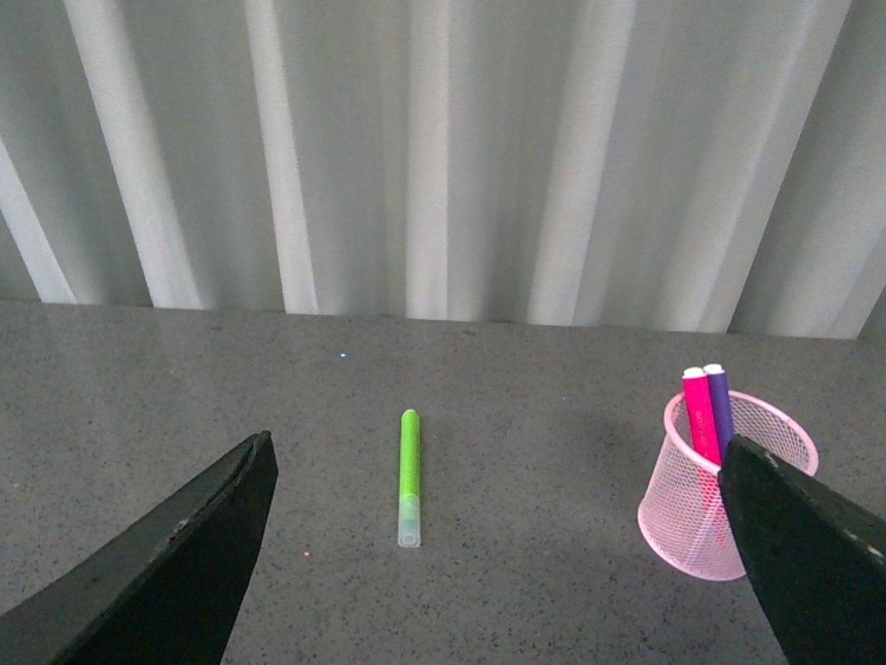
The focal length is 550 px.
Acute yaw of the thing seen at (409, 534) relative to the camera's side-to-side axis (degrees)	88
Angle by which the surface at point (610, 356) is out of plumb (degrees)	90
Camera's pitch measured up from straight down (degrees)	59
